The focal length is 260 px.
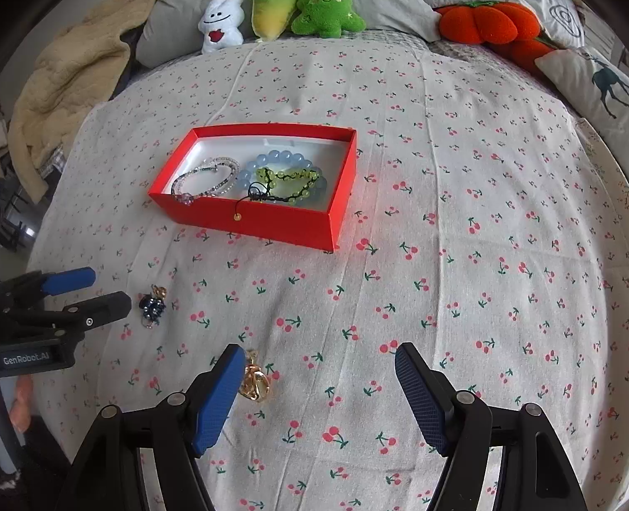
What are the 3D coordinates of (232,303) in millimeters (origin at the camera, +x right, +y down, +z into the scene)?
(-67, 38, 201)

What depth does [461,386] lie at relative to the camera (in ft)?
0.49

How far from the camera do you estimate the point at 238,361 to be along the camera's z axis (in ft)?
0.33

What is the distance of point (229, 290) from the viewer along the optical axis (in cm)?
20.6

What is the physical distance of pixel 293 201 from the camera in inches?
7.32

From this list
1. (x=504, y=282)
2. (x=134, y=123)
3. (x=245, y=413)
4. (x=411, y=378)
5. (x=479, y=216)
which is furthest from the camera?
(x=134, y=123)

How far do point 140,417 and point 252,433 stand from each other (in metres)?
0.12

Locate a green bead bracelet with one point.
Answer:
(290, 180)

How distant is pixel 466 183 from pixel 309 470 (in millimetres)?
295

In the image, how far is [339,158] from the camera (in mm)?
204

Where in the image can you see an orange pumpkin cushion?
(481, 21)

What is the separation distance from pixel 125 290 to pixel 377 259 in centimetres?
25.3

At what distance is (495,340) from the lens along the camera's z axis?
16.0cm

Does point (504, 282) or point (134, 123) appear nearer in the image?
point (504, 282)

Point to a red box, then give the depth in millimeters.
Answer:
[253, 222], 205 millimeters

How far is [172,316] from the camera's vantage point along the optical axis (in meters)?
0.20

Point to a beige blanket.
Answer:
(66, 79)

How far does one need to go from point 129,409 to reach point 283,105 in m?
0.40

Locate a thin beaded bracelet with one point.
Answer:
(207, 180)

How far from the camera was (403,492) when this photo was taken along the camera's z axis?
11.3cm

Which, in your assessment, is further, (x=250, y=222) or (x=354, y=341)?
(x=250, y=222)

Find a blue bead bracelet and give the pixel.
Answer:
[277,158]

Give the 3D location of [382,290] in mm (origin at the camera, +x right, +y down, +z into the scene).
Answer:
(52, 26, 190)
